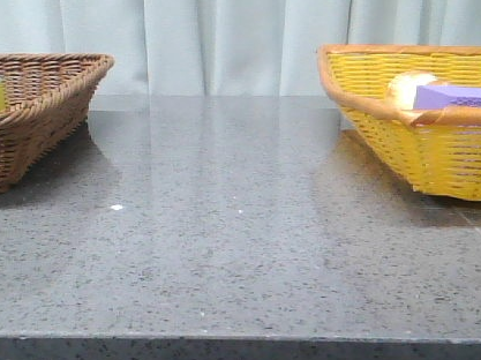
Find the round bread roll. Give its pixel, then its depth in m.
(401, 90), 0.587 m
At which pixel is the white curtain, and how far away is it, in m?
(160, 37), 0.798 m
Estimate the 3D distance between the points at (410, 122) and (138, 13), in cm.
59.1
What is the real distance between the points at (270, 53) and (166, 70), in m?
0.154
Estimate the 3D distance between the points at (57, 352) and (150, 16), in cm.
66.3
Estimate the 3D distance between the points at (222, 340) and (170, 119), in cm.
64.6
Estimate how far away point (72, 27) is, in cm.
80.1
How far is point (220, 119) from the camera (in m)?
0.857
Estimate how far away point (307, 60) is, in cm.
81.1
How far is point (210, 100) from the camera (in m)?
0.852
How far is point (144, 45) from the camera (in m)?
0.817
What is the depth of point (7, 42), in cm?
82.5
